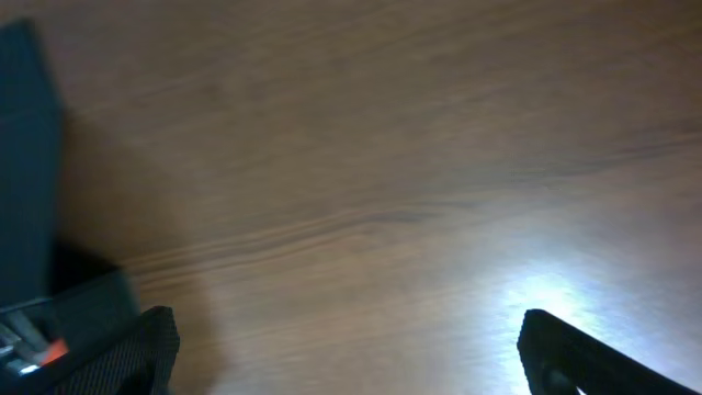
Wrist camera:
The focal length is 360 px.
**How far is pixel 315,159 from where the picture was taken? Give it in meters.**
about 0.321 meters

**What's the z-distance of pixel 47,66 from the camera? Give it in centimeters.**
about 32.9 centimeters

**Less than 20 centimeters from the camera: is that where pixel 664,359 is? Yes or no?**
no

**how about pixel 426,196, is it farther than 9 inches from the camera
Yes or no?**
yes

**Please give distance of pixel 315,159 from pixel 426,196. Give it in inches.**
about 4.1 inches

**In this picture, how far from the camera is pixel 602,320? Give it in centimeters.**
about 32.2 centimeters

